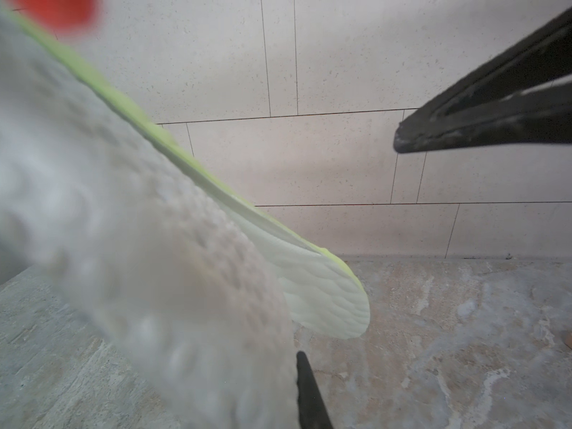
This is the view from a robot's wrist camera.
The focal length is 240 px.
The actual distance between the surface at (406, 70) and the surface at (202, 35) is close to 25 cm.
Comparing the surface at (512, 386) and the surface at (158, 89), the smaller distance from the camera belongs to the surface at (512, 386).
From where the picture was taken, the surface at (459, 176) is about 33 cm away.
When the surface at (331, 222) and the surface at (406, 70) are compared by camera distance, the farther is the surface at (331, 222).
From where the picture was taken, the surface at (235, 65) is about 31 cm away.
